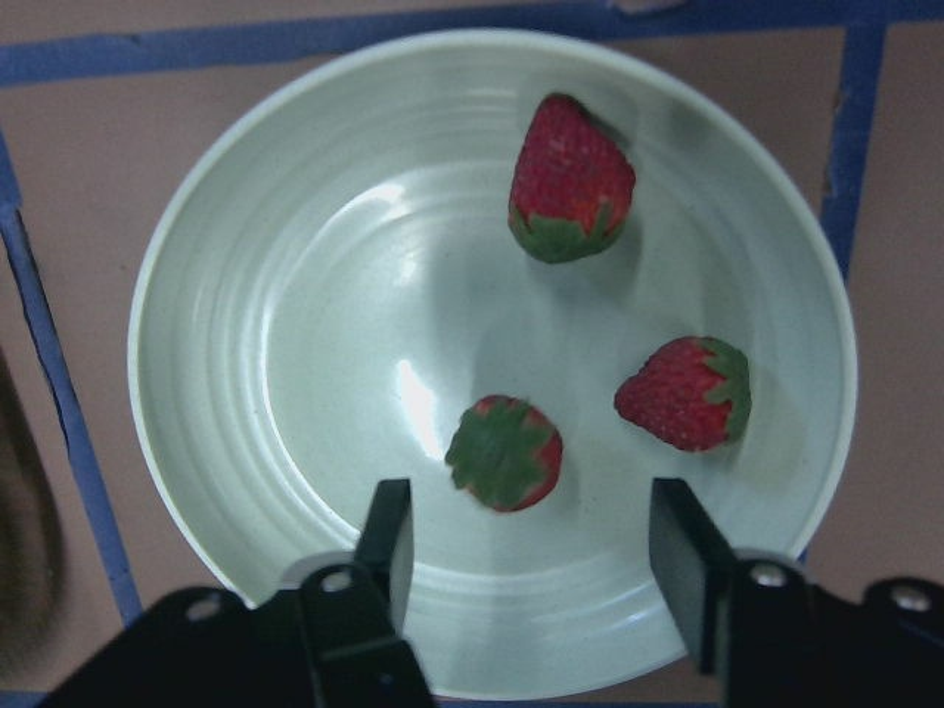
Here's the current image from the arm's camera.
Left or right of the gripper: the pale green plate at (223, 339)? left
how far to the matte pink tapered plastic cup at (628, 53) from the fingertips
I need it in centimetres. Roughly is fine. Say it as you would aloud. not in the image
